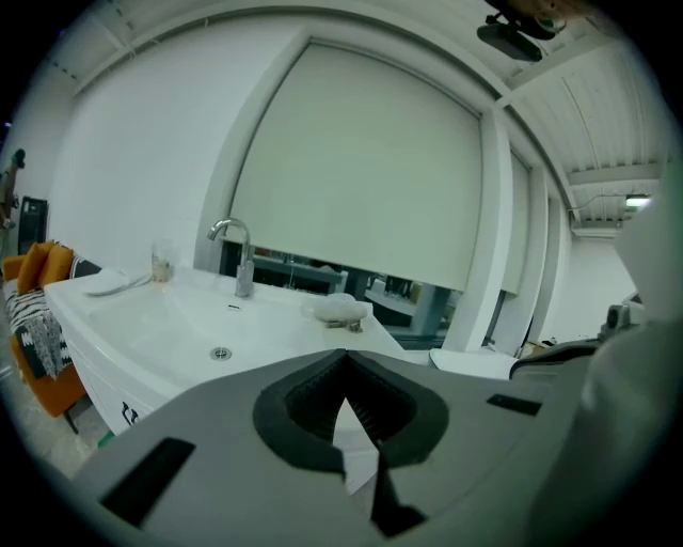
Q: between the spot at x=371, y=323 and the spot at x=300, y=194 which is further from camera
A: the spot at x=300, y=194
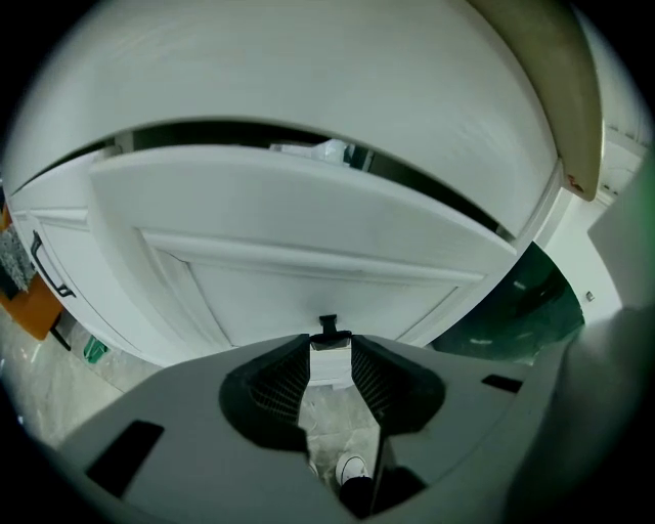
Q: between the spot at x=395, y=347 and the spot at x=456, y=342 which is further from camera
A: the spot at x=456, y=342
